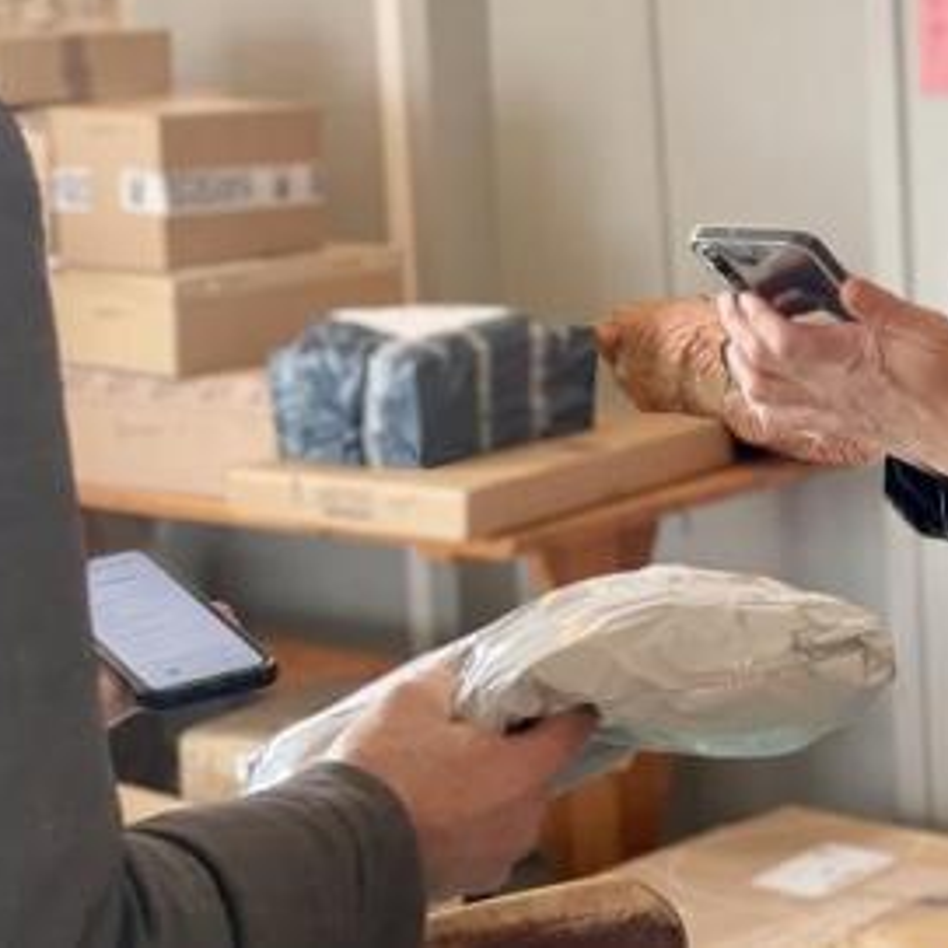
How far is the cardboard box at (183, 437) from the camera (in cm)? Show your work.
Edges: (68, 430), (276, 435)
True size: about 29.5 cm
Apparent size = sqrt((276 - 68)^2 + (435 - 430)^2) = 208 px
Focal length: about 3080 px
Depth = focal length * true size / apparent size = 3080 * 29.5 / 208 = 436.8 cm
